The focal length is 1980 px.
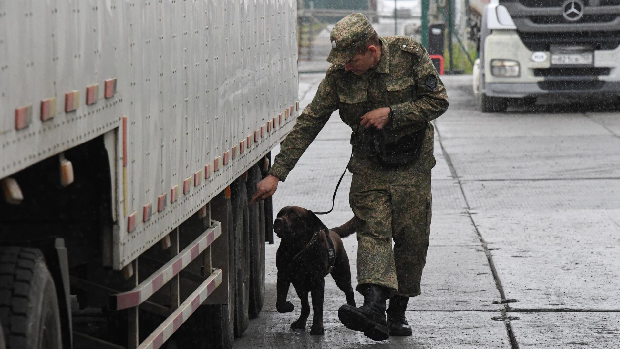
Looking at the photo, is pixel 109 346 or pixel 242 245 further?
pixel 242 245

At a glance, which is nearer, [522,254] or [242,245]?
[242,245]

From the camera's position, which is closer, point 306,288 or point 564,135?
point 306,288

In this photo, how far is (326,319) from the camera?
12.9 meters

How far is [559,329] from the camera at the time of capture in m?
12.1

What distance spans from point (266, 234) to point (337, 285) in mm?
1767

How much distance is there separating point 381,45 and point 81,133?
556 cm

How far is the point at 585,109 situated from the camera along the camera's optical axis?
38406 mm

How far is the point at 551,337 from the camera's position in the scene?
11758 mm

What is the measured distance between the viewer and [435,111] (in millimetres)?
11227

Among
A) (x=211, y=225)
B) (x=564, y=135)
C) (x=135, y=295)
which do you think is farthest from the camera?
(x=564, y=135)

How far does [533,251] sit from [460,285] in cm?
222

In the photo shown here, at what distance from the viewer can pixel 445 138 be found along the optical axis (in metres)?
31.5

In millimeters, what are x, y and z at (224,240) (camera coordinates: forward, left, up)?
(10656, 462, -356)

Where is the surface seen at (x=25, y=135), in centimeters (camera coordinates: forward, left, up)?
(498, 71, 10)

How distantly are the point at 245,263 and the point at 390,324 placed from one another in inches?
38.4

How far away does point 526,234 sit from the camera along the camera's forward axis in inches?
704

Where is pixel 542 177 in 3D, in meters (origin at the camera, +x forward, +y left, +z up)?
(24.08, -2.83, -0.03)

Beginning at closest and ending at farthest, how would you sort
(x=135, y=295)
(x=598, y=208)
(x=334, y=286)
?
1. (x=135, y=295)
2. (x=334, y=286)
3. (x=598, y=208)

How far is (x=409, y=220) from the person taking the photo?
11609 mm

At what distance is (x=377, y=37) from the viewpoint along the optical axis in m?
11.1

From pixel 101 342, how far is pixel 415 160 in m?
4.09

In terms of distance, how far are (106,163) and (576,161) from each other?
799 inches
